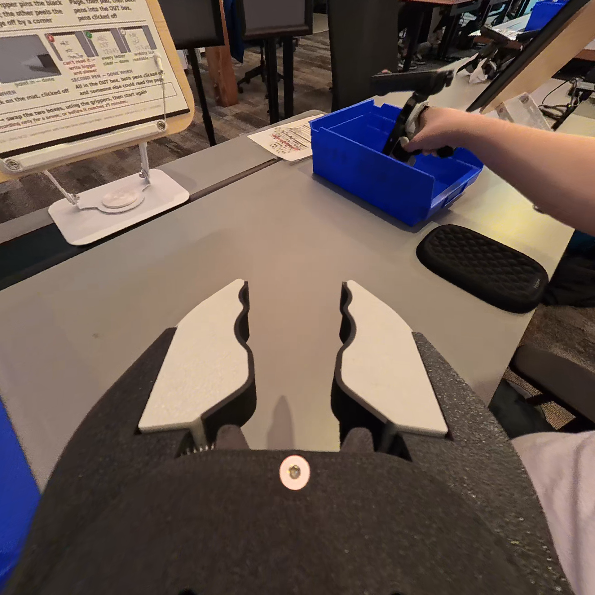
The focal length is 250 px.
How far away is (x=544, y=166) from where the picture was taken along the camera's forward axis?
328 millimetres

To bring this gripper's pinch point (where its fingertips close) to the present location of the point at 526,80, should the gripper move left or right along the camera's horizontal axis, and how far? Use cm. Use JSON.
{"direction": "right", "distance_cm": 57.6}

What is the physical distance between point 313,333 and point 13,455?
1.059 ft

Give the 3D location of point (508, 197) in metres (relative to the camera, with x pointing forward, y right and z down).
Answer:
(0.538, 0.455, -0.215)

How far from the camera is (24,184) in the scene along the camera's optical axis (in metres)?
1.807

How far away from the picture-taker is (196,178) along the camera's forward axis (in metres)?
0.556

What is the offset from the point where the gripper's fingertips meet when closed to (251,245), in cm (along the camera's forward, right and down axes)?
(29.0, -7.9, -8.3)

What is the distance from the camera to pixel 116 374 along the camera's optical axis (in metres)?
0.298

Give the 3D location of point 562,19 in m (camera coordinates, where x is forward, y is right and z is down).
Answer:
(0.459, 0.487, -0.510)

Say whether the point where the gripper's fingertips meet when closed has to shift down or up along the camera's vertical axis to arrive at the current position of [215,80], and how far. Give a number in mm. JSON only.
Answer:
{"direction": "up", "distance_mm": 2214}

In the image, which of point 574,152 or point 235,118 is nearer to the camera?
point 574,152

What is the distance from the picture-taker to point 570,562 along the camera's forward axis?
215mm

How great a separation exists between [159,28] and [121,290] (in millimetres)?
382

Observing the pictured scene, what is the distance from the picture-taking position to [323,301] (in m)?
0.366

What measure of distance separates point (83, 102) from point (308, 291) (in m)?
0.397

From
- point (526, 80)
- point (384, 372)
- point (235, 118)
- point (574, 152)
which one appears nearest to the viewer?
point (384, 372)

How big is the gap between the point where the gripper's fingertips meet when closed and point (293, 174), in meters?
0.512

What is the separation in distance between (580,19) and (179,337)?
91.8 cm

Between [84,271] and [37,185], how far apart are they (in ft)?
7.295

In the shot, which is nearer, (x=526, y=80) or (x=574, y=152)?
(x=574, y=152)

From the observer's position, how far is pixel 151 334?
33.0 cm

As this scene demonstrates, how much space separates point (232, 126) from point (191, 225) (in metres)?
2.540

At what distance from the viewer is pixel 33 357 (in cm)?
30.8

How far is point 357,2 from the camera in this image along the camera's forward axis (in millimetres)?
966

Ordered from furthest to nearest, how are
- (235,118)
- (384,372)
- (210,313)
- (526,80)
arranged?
(235,118)
(526,80)
(210,313)
(384,372)

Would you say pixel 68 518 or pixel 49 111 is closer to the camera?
pixel 68 518

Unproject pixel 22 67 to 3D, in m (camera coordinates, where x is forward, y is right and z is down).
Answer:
(0.295, -0.325, -0.273)
